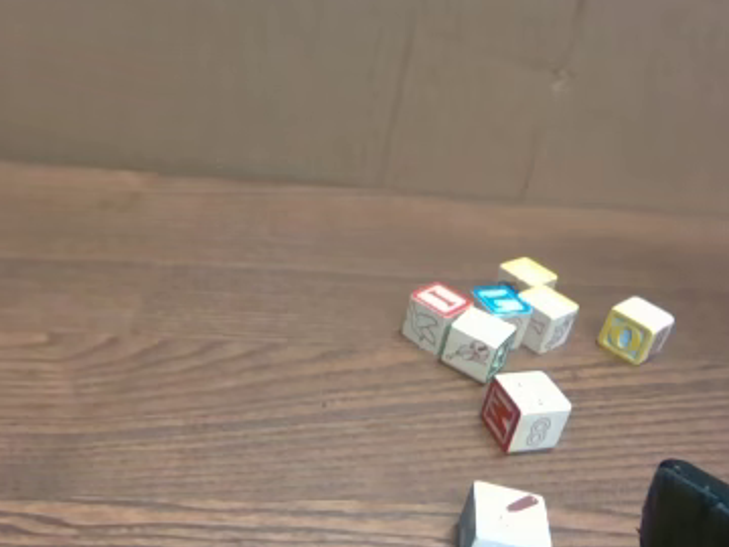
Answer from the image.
In this picture, how far from the camera is the spot at column 128, row 242? Use millimetres. No need to be exact. Digits only.
470
From the camera, how far is the spot at column 505, row 254? Use millimetres. No need to be exact. Digits only.
561
Tell me the distance from the viewpoint to the spot at column 29, row 426. Use millimetres. No need to be exact. Digits only.
306
Is it the spot at column 65, row 410 or the spot at column 576, row 33 that's closer to the camera?
spot at column 65, row 410
